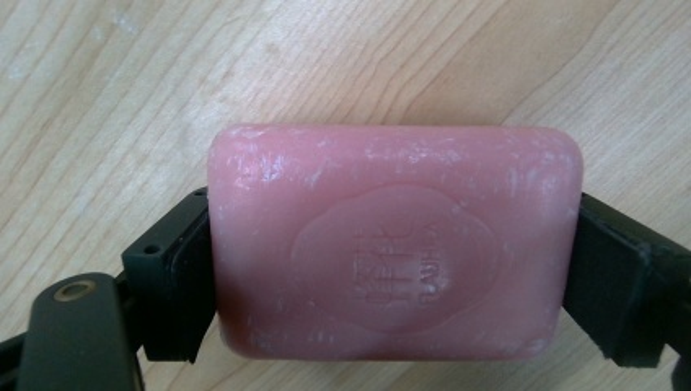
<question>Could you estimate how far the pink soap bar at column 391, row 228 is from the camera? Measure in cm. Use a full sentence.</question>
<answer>From where the picture was taken, the pink soap bar at column 391, row 228 is about 6.3 cm away.</answer>
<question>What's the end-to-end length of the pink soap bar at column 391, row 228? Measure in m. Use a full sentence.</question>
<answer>From one end to the other, the pink soap bar at column 391, row 228 is roughly 0.069 m.</answer>
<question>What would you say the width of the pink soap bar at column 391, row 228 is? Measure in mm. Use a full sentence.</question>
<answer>The pink soap bar at column 391, row 228 is roughly 45 mm across.</answer>
